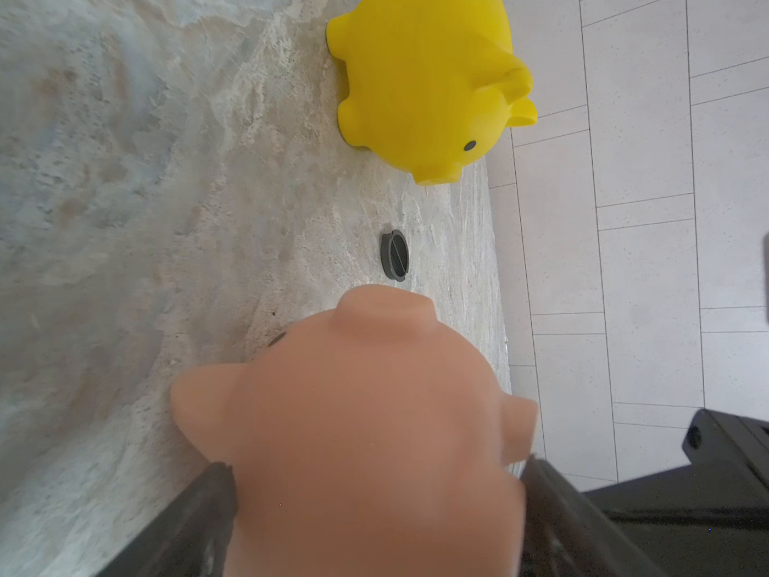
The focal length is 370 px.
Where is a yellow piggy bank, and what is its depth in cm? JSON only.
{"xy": [439, 78], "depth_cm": 19.7}
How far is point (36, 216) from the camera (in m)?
0.096
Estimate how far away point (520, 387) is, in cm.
76.3
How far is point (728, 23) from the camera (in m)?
0.525
